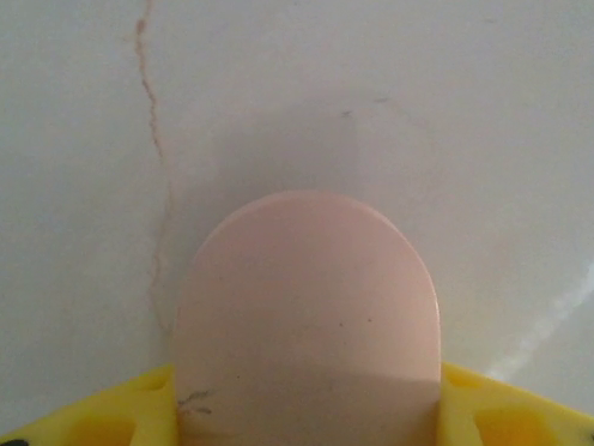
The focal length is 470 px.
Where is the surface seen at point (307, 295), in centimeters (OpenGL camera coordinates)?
(0.1, -1.0, -6.8)

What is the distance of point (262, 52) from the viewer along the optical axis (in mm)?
95

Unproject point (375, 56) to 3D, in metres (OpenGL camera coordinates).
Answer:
(0.016, 0.034, -0.095)

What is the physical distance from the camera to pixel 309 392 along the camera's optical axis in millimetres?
68

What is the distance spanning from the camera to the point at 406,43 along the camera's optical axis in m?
0.095

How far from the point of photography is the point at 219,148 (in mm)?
97

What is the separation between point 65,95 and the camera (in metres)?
0.095

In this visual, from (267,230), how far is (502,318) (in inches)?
2.48

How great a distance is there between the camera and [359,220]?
2.76 inches

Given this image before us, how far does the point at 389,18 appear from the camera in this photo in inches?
3.71

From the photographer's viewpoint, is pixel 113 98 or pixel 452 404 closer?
pixel 452 404

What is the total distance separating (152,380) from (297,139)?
53 mm

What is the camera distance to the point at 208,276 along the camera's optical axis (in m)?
0.069

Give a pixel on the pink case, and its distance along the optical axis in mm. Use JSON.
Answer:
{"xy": [308, 321], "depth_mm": 68}

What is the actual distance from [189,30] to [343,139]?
0.038 m
